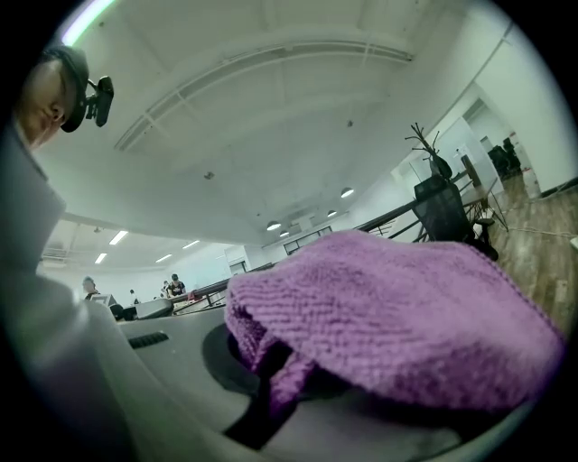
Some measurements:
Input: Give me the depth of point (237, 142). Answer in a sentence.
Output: Point (237, 142) sits about 7.9 ft away.
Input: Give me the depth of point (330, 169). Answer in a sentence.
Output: Point (330, 169) sits about 14.2 ft away.
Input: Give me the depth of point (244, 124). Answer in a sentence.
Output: Point (244, 124) sits about 7.0 ft away.
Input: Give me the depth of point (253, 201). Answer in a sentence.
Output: Point (253, 201) sits about 14.8 ft away.
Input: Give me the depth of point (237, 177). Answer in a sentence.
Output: Point (237, 177) sits about 10.8 ft away.
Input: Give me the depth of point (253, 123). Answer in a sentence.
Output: Point (253, 123) sits about 7.1 ft away.
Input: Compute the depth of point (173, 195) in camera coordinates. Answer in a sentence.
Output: I'd estimate 7.7 ft.
